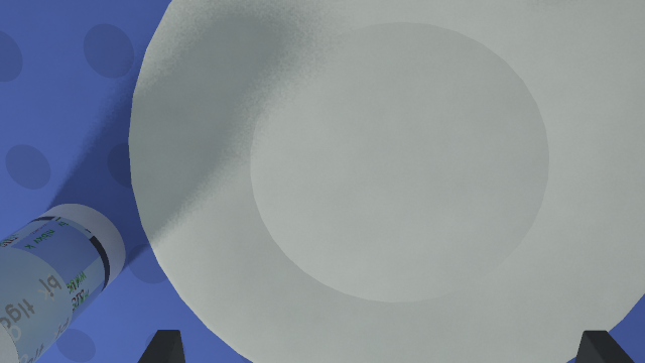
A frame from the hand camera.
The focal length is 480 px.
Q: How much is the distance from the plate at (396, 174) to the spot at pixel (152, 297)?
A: 14.0 cm or so.
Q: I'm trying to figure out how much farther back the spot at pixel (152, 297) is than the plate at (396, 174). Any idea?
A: by 4.1 cm
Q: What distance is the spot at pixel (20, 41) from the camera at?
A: Estimated at 20.8 cm.
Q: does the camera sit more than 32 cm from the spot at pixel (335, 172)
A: No.
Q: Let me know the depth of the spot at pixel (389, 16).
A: It's roughly 18.4 cm from the lens.
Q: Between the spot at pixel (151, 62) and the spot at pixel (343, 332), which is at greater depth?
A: The spot at pixel (343, 332), I'd say.
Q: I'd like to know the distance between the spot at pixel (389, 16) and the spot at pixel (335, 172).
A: I get 6.7 cm.
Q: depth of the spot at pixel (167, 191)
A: That's 20.7 cm.
